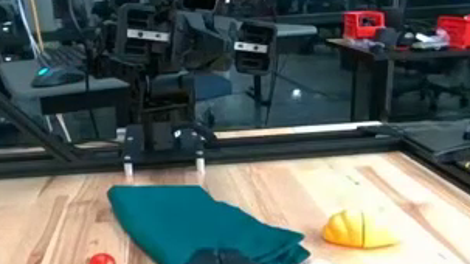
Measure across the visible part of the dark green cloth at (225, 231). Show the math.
Physical size ≈ 17.9 cm
Opposite edges: (126, 231), (295, 231)
Size in pixels = 295 - 126 = 169 px
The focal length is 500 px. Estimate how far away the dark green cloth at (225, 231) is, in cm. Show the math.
Depth = focal length × physical size / size in pixels = 500 × 17.9 / 169 = 53.0 cm
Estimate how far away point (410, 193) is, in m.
0.623
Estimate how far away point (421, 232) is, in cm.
52.7
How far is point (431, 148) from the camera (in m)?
0.730
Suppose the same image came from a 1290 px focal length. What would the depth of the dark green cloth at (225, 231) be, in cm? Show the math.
Depth = focal length × physical size / size in pixels = 1290 × 17.9 / 169 = 136.6 cm
